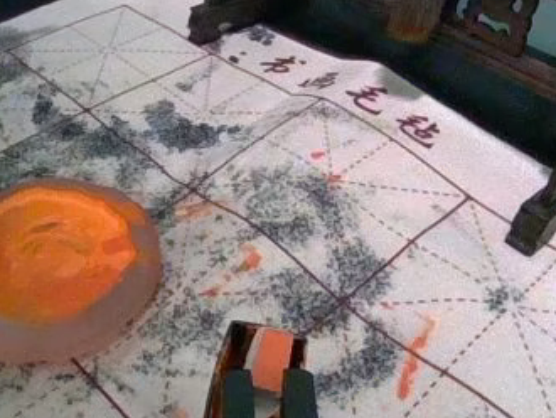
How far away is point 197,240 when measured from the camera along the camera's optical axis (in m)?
0.305

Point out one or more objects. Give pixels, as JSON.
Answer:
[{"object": "holder", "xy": [236, 353]}, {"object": "block", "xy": [272, 358]}]

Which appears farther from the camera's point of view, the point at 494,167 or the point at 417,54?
the point at 417,54

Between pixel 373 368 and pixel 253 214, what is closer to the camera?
pixel 373 368

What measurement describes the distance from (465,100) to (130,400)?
25.6cm

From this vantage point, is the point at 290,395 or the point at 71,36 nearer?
the point at 290,395

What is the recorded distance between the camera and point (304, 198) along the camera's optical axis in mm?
320

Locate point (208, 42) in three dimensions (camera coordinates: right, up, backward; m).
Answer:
(-0.047, 0.112, -0.442)

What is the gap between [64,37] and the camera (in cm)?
44.5

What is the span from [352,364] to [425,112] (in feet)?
0.558

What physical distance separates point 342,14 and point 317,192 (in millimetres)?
197

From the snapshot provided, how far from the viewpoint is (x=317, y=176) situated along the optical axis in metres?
0.331

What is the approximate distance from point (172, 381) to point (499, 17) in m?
0.226

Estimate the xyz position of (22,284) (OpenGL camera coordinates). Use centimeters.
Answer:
(-10.6, -3.1, -27.0)

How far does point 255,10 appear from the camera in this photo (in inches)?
17.84

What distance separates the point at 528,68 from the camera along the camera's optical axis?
31.9cm

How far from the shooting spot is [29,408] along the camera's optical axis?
24.4 cm

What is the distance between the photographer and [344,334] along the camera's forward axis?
0.891 ft
